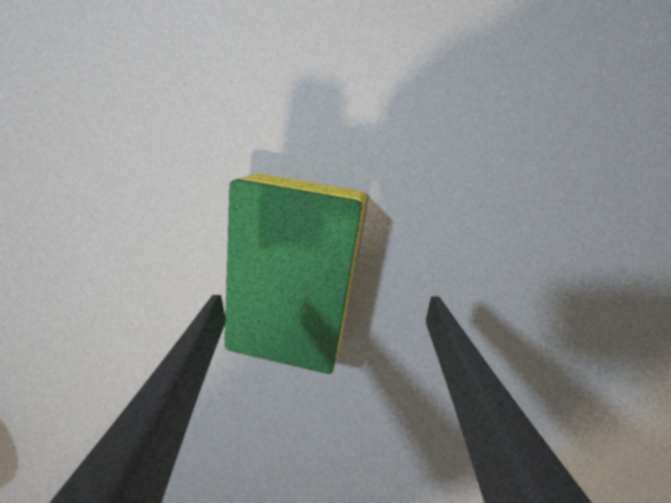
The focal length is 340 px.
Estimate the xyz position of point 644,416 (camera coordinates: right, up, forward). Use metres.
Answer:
(0.186, -0.100, 0.202)

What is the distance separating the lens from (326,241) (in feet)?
0.540

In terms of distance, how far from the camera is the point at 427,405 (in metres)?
0.226

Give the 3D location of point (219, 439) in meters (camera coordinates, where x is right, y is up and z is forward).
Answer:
(-0.093, -0.152, 0.270)

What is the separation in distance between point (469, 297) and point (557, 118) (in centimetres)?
10.1

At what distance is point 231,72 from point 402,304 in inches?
6.35

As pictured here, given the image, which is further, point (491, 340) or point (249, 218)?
point (491, 340)

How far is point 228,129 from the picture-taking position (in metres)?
0.187

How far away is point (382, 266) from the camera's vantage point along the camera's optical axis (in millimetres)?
199

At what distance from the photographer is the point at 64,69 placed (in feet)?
0.629

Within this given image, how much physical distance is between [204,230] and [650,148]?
0.782 ft

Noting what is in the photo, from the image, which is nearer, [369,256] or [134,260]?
[369,256]

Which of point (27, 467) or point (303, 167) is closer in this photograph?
point (303, 167)

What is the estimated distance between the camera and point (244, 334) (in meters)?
0.191

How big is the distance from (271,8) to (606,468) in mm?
339

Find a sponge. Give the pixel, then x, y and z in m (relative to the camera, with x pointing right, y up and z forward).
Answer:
(289, 268), at (-0.024, -0.009, 0.173)

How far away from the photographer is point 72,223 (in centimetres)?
22.6

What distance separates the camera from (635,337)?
0.615 ft
